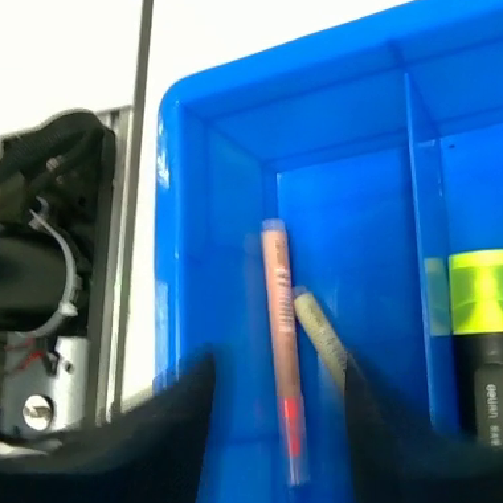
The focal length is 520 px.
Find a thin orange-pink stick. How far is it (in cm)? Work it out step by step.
Position in the image: (279, 356)
Edges: (272, 218), (298, 485)
Apparent span = √((298 − 272)² + (485 − 218)²) = 268 px
Real span ≈ 12.4 cm
Depth = focal length × real span ÷ apparent span = 520 × 12.4 ÷ 268 = 24.1 cm
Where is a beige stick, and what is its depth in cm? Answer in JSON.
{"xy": [324, 343], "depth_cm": 23.4}
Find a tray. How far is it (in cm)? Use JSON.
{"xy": [221, 131], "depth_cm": 21.7}
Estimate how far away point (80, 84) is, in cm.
34.0
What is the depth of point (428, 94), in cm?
19.4
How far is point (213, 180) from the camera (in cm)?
21.0
